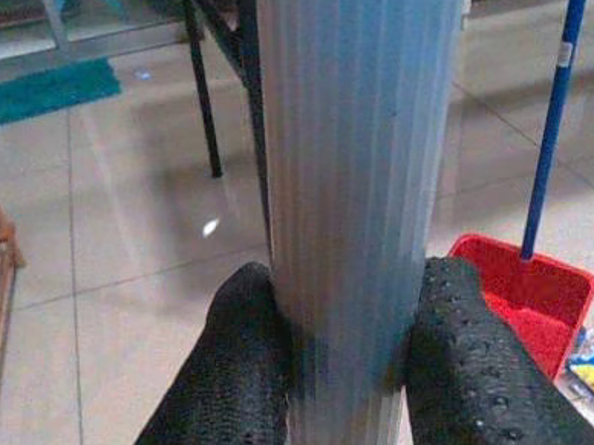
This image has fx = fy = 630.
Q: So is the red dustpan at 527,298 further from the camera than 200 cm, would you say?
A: No.
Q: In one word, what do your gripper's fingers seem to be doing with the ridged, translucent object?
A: Holding
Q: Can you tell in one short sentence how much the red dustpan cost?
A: No, I can't tell its price from this photo.
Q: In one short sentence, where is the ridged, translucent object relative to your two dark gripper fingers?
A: It is between the two dark gripper fingers.
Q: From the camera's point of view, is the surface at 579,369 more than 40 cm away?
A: Yes.
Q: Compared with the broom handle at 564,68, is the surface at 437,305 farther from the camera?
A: No.
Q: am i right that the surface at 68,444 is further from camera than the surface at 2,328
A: No.
